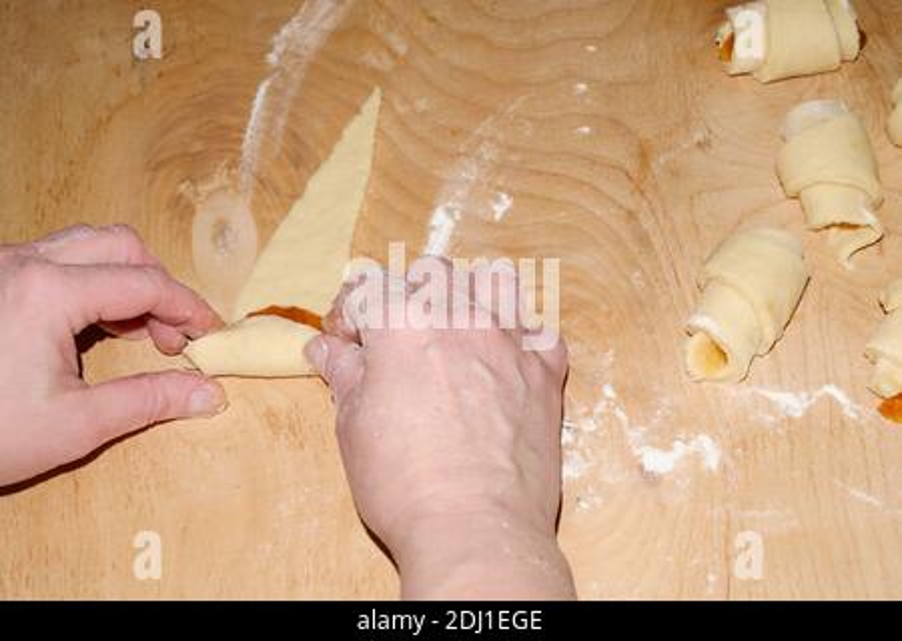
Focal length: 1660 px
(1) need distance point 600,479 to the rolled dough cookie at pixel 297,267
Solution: about 14.0cm
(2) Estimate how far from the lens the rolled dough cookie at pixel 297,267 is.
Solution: about 62.8cm
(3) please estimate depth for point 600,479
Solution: about 59.2cm
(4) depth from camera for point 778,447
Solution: about 59.1cm
